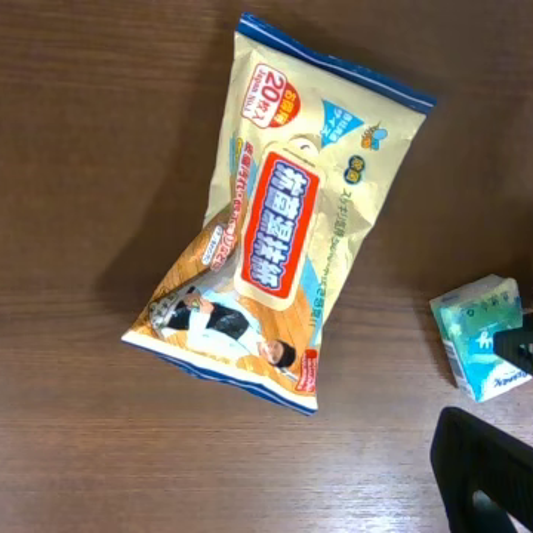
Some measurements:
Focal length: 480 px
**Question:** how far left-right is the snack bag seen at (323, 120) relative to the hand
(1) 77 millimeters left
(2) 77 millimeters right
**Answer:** (2)

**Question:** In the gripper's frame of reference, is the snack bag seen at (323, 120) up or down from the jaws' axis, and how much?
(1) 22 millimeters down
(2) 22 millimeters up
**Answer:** (2)

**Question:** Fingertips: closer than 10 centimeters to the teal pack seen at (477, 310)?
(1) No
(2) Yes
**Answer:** (1)

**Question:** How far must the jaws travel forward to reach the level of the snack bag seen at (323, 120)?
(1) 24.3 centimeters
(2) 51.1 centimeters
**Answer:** (1)

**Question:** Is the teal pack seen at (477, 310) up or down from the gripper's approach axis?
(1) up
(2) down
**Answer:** (2)

